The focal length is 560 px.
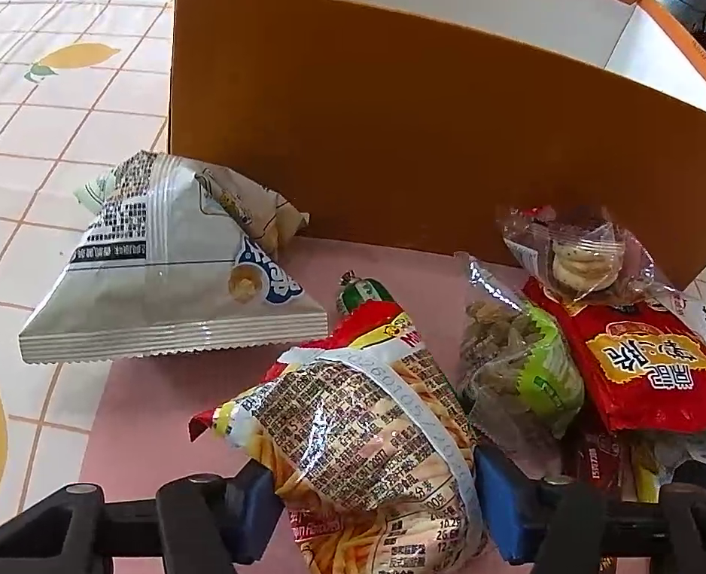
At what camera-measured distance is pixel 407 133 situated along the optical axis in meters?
0.215

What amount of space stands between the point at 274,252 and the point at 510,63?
0.114 meters

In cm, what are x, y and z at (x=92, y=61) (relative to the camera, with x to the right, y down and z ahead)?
(-17.4, -15.1, 32.4)

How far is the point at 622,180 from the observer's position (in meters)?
0.231

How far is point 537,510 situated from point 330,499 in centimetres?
4.5

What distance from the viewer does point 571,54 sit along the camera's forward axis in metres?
0.390

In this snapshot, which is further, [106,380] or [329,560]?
[106,380]

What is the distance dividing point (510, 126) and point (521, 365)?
0.314 ft

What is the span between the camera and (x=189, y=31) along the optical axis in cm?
17.8

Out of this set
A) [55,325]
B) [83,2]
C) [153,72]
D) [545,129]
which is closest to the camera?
[55,325]

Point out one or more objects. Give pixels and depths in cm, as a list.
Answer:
- grey chip bag [174, 272]: 16.8 cm
- open orange box [445, 151]: 22.2 cm
- pink mat [144, 407]: 19.1 cm

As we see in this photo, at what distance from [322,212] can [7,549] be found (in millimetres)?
198

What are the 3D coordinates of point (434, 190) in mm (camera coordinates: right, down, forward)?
(35, -42, 238)

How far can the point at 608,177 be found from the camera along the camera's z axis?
0.754ft

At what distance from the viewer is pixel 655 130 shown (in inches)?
8.16

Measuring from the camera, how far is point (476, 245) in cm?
26.6

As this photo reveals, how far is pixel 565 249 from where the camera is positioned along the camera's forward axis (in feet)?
0.736

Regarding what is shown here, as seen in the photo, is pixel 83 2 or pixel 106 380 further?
pixel 83 2
